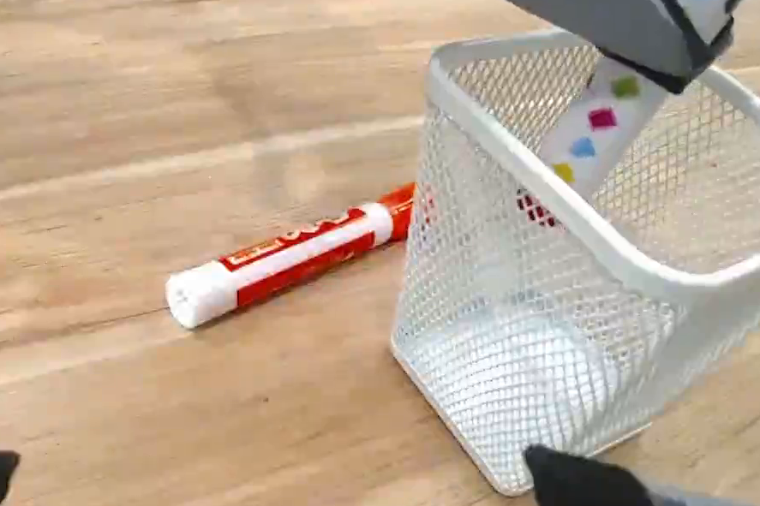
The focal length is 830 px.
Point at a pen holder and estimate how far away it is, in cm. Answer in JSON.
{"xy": [558, 314], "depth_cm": 19.6}
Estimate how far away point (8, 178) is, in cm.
32.8
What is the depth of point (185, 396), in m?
0.262
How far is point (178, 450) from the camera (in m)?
0.248
